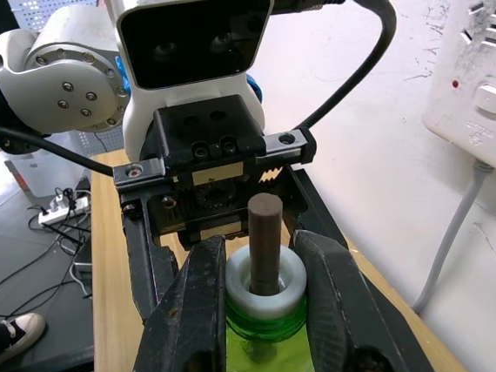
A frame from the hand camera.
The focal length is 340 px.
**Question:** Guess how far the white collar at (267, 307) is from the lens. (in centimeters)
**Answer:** Estimated at 7.9 centimeters.

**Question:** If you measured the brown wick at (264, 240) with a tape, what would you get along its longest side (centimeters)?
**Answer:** I'd say 2.5 centimeters.

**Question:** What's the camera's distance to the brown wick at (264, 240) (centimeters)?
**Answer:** Estimated at 7.6 centimeters.

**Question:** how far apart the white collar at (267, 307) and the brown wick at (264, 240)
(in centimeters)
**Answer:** Somewhere around 1.6 centimeters.

